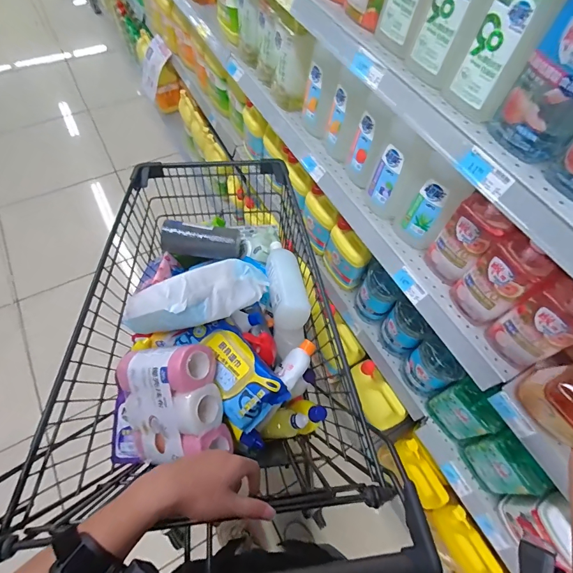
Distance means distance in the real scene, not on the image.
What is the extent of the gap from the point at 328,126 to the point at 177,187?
0.425 meters

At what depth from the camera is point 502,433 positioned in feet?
2.491

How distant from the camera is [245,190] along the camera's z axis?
0.993m

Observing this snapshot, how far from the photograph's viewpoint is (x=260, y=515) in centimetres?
40.4

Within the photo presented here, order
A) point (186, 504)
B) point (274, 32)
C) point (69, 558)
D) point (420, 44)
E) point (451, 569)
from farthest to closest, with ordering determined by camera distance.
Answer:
point (451, 569), point (274, 32), point (420, 44), point (186, 504), point (69, 558)

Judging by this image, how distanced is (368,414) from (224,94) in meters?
1.303

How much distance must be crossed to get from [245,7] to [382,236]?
73.9 centimetres

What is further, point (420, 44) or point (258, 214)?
point (258, 214)

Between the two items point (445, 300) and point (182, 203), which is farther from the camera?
point (182, 203)

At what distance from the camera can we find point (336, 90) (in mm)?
789

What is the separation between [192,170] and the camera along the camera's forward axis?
0.915m

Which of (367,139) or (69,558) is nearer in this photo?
(69,558)

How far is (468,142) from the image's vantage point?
518 millimetres

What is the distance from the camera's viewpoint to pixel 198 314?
23.37 inches

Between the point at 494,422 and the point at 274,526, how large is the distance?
809 mm

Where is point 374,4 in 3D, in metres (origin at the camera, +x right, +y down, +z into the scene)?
(0.149, -0.477, 0.599)

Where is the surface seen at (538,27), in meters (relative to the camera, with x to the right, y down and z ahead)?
(0.299, -0.307, 0.419)

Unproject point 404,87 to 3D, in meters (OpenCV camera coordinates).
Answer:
(0.196, -0.331, 0.587)

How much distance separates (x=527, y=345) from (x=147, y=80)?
84.46 inches

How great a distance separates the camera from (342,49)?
65.8cm

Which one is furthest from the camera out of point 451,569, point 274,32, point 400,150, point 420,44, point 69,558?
point 451,569

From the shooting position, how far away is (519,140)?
48.3 centimetres

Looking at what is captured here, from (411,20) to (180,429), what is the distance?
2.429 ft
